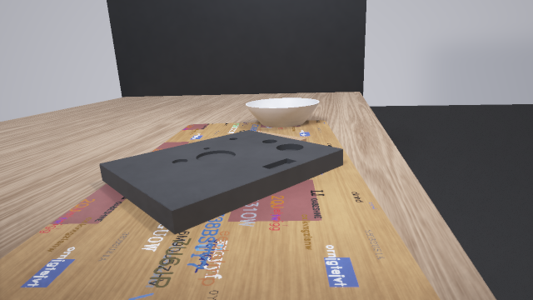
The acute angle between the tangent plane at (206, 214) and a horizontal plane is 90 deg.
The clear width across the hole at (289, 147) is 32 mm.
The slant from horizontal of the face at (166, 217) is 90 deg.
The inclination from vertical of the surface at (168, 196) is 90 deg.
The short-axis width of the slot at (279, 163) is 14 mm.
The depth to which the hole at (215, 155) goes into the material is 4 mm.
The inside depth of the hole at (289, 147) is 7 mm.
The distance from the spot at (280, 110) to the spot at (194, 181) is 293 mm.
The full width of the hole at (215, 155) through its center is 43 mm.
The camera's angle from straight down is 74 deg.
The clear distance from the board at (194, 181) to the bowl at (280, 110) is 85 mm.
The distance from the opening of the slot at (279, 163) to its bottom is 5 mm.
